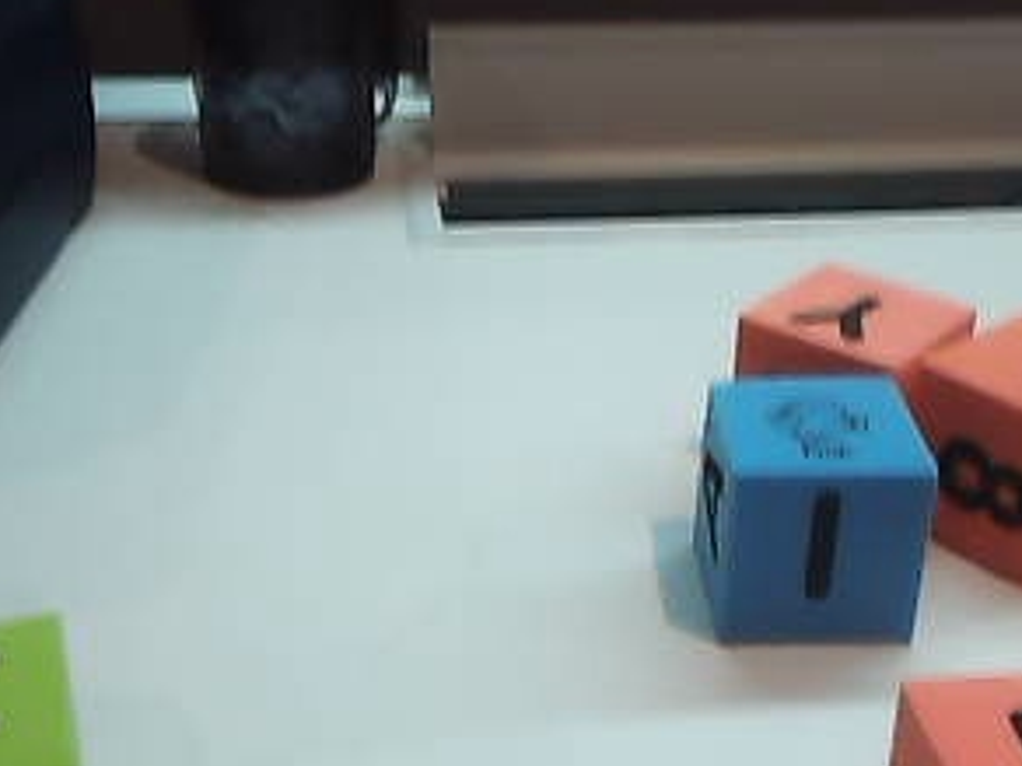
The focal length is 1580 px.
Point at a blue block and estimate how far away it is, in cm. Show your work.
Position in the image: (813, 508)
Edges: (812, 636), (818, 377)
Apparent span = √((818 - 812)² + (636 - 377)²) = 259 px
Real span ≈ 6.7 cm
Depth = focal length × real span / apparent span = 1580 × 6.7 / 259 = 40.9 cm
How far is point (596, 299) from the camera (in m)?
0.584
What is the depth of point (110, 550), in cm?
43.1
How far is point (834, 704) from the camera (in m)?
0.381
